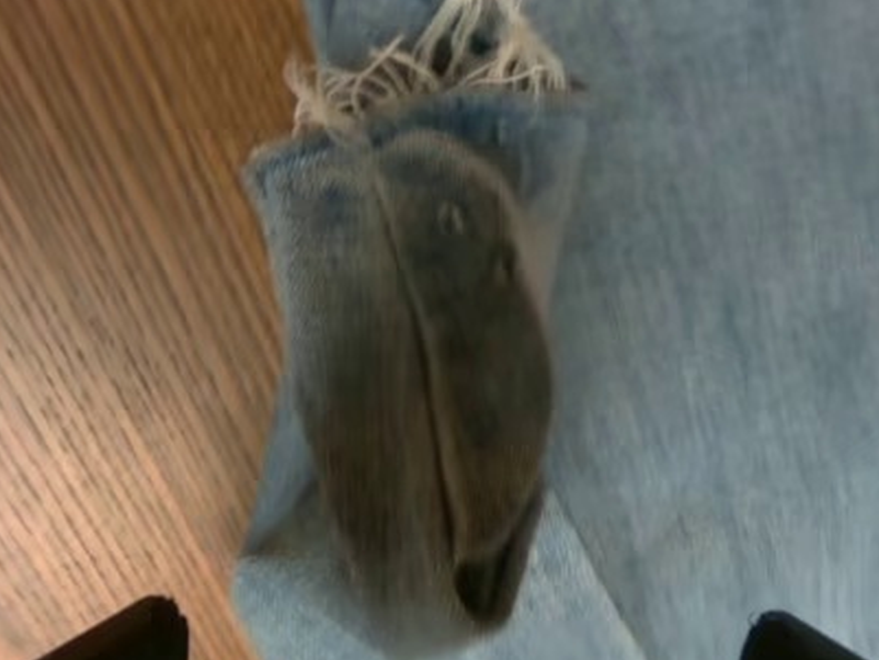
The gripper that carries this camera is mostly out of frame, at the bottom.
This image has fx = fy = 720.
Which way should the end effector shift to line up with the jeans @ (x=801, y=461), left or right? Reply in plain English.
Compared with the jaws, the jeans are off to the right.
